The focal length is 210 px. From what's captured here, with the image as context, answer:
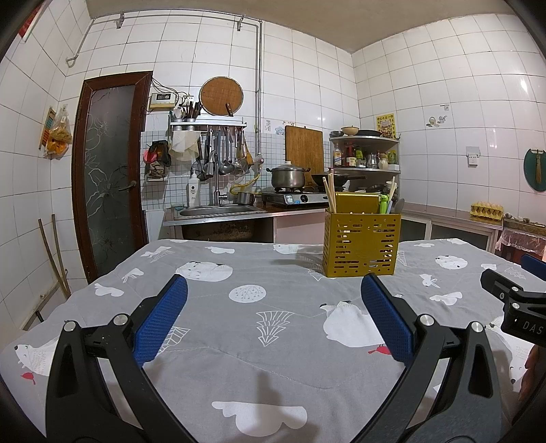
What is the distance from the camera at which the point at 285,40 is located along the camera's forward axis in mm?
1645

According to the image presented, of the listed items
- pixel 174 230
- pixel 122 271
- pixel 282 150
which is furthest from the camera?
pixel 282 150

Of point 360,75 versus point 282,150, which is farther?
point 360,75

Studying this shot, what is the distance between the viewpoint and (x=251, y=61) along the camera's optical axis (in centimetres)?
154.7

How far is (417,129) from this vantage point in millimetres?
1592

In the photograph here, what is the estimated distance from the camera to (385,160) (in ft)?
6.04

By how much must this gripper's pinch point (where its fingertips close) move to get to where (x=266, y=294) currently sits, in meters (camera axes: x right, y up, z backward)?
(-0.011, -0.094, -0.204)

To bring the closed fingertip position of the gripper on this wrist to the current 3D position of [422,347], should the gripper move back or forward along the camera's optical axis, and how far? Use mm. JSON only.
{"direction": "back", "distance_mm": 84}

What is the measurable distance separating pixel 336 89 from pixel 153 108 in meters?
1.92

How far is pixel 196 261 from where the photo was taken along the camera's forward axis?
1.473 ft

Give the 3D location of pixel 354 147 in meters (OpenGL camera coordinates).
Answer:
(0.840, 0.720, -1.991)

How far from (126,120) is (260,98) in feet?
3.74

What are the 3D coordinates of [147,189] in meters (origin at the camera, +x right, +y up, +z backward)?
(-0.935, 0.203, -1.366)

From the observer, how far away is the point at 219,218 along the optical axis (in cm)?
105.3

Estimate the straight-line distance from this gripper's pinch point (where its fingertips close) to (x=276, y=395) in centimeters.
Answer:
12.9

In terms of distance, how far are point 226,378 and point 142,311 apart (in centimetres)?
15.3

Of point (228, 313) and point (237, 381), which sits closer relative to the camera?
point (237, 381)

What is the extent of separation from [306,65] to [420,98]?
1246mm

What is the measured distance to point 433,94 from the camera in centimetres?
131.7

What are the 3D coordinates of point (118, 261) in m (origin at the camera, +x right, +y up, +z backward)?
(-1.234, -0.359, -1.335)

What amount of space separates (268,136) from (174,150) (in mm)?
821

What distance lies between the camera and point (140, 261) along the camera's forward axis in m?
0.42

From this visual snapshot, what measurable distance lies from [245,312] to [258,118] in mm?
1692

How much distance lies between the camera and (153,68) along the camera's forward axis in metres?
1.19

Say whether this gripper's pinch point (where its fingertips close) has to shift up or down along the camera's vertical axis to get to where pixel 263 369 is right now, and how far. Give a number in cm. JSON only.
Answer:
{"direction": "down", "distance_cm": 12.3}

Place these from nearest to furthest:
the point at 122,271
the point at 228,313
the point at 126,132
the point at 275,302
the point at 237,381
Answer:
the point at 237,381
the point at 228,313
the point at 275,302
the point at 122,271
the point at 126,132
